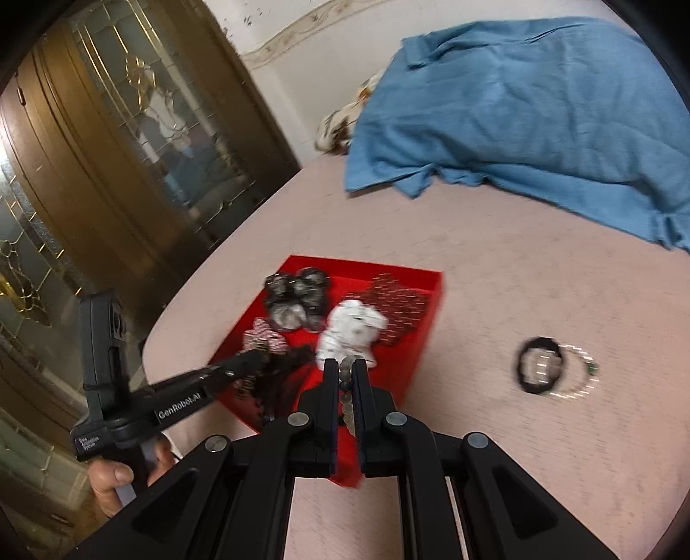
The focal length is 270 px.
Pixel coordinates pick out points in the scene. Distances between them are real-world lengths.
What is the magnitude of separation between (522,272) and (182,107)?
3.812 ft

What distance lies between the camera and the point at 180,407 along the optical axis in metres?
0.13

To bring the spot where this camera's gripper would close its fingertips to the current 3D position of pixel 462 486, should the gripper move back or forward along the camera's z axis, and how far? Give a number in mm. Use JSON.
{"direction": "back", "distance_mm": 77}

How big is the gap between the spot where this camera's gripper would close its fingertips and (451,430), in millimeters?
147

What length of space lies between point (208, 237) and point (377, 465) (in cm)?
108.0

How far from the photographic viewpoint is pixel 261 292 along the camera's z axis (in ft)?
1.22

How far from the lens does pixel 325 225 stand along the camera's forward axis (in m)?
0.50

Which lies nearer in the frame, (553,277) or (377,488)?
(377,488)

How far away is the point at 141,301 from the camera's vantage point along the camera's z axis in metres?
0.79

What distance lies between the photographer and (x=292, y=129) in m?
1.03

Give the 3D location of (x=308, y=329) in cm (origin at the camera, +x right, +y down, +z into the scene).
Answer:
(-3.9, 3.9, 31.9)

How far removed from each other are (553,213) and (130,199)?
1154 mm

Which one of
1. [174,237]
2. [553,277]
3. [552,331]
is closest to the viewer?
[552,331]

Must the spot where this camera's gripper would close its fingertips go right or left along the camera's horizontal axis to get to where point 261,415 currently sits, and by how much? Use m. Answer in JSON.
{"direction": "left", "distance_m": 0.081}

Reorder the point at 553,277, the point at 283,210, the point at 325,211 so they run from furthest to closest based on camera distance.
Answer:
the point at 283,210 → the point at 325,211 → the point at 553,277

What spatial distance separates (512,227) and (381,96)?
480 mm

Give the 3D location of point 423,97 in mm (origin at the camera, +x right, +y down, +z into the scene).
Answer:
(186, -447, 445)

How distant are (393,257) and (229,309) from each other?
29.1 centimetres

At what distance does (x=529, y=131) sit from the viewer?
292 millimetres

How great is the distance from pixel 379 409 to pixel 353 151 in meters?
0.62

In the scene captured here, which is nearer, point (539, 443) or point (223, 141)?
point (539, 443)

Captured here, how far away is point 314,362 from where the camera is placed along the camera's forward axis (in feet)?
0.94

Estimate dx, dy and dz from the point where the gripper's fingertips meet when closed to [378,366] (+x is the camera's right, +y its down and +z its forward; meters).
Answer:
(0.038, 0.035, 0.135)

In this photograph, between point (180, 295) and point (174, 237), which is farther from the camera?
point (174, 237)

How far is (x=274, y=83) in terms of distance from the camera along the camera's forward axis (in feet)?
2.83

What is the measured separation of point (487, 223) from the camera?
13.73 inches

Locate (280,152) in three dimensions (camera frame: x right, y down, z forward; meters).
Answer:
(-0.275, -0.666, 1.063)
